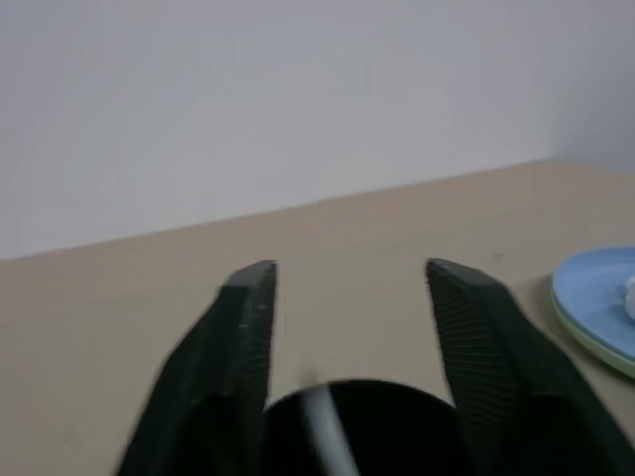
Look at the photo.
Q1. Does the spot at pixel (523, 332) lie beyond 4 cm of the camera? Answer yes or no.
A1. Yes

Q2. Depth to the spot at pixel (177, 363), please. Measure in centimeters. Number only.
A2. 6.5

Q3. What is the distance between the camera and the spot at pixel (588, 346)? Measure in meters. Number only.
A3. 0.266

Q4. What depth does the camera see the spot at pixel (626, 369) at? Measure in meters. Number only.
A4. 0.245

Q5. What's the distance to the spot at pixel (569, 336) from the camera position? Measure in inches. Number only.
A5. 11.1

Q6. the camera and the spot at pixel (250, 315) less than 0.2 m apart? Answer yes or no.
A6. Yes

